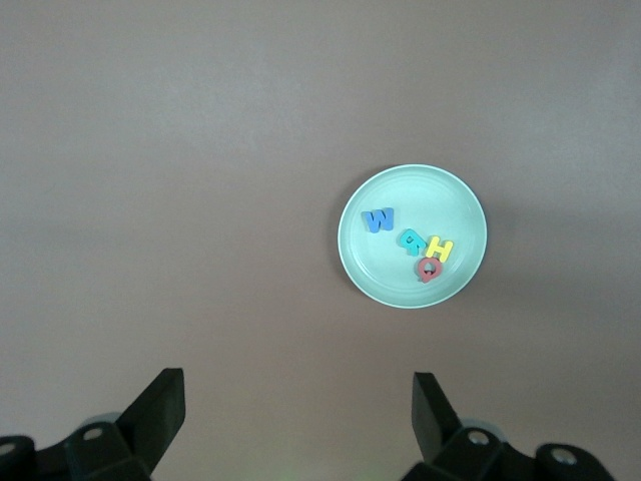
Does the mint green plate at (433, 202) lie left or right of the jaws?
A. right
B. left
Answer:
A. right
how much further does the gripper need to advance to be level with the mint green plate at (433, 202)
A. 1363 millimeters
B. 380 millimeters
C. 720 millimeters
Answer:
B. 380 millimeters
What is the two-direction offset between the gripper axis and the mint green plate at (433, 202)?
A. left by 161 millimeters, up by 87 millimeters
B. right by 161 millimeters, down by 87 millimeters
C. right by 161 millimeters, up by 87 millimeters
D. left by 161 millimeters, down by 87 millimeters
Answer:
C. right by 161 millimeters, up by 87 millimeters
